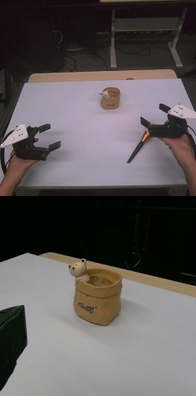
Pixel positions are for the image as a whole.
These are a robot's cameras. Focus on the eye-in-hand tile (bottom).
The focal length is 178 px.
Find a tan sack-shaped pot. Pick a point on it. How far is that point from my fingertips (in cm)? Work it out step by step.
Where the fingertips would meet: at (107, 308), depth ≈ 11.2 cm
Tan sack-shaped pot: at (97, 298), depth ≈ 27.7 cm
Ahead = object depth - fingertip depth = 27.7 - 11.2 = 16.5 cm
Right of the fingertips ≈ -0.3 cm
Down from the fingertips ≈ -0.6 cm
Distance = sqrt(ahead^2 + right^2 + down^2) = sqrt(16.5^2 + (-0.3)^2 + (-0.6)^2) = 16.5 cm
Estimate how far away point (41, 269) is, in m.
0.54
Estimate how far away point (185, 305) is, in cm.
34.3
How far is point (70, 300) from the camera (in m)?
0.38
